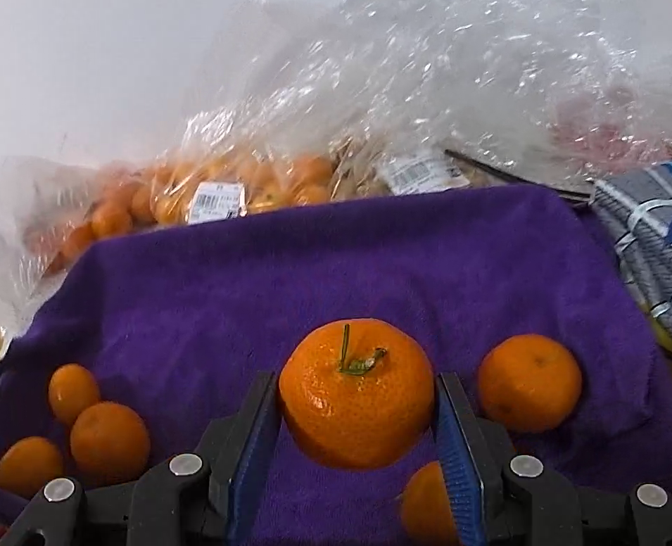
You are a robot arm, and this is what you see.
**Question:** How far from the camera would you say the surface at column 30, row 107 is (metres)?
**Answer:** 0.403 m

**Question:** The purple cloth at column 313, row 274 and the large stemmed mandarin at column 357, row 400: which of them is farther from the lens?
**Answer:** the purple cloth

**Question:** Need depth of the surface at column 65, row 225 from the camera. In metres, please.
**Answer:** 0.326 m

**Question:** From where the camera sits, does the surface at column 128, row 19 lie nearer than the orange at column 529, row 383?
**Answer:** no

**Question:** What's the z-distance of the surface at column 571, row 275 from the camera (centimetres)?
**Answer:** 19.0 cm

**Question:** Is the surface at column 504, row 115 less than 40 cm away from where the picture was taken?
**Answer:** yes

